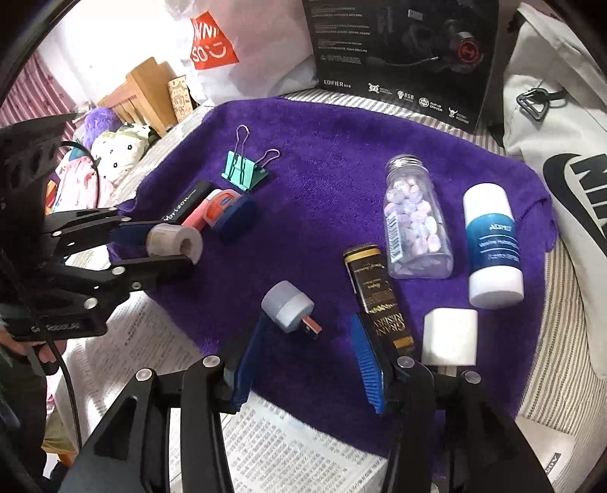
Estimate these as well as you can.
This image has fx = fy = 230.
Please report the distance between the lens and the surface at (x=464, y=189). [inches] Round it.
6 in.
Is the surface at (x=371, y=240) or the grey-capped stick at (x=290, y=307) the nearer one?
The grey-capped stick at (x=290, y=307).
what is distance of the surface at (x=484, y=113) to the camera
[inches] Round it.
6 in.
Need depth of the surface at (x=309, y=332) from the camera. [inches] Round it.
5 in.
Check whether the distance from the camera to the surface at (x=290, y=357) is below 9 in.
Yes.
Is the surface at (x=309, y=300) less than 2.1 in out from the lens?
No.
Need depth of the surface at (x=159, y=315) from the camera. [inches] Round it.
6 in.
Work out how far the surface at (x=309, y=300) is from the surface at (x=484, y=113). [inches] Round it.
10 in.
